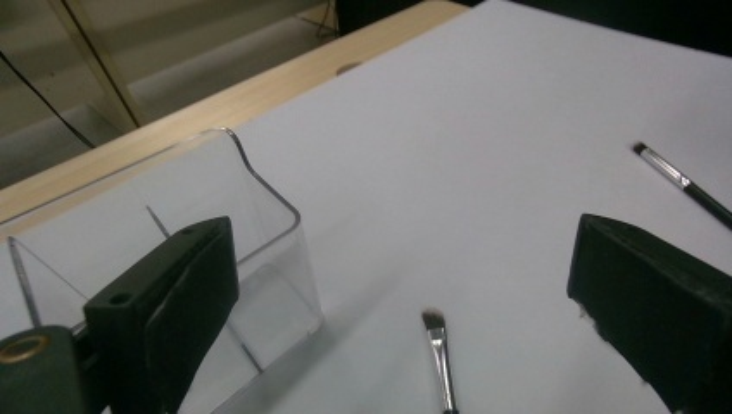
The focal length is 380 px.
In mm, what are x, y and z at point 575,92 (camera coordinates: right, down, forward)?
(199, -110, 355)

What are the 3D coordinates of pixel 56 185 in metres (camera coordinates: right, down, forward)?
(-0.269, -0.019, 0.322)

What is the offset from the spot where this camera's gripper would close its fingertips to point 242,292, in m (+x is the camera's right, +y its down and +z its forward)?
(-0.057, 0.025, 0.028)

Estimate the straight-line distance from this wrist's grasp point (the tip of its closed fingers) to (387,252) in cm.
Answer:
12.7

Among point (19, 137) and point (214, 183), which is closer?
point (214, 183)

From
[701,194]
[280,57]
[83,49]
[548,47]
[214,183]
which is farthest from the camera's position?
[280,57]

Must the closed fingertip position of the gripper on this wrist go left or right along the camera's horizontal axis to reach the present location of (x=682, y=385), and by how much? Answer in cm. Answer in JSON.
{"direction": "right", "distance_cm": 4.5}

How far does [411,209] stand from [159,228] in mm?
157

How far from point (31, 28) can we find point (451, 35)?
3.914 feet

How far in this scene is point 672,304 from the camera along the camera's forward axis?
0.065m

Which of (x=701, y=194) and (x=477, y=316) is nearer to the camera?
(x=477, y=316)

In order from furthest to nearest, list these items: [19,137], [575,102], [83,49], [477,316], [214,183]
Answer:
[19,137]
[83,49]
[575,102]
[477,316]
[214,183]

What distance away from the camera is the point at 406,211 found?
261 mm

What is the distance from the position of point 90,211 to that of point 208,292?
0.329 ft

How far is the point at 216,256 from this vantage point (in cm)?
8.3

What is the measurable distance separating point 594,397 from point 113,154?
1.353 ft

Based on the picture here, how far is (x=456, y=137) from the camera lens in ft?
1.034

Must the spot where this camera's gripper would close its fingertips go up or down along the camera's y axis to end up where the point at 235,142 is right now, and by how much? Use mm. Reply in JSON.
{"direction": "up", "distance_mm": 36}

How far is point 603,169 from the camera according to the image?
282 mm

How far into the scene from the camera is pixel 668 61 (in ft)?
1.265

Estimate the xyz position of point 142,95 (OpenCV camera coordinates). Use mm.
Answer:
(-919, -458, 1525)

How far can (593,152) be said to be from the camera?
0.970ft

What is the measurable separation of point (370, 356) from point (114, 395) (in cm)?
14.8

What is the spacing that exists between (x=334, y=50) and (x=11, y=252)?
1.373ft

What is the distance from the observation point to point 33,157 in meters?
1.368

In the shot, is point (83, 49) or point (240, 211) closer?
point (240, 211)

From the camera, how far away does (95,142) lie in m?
1.388
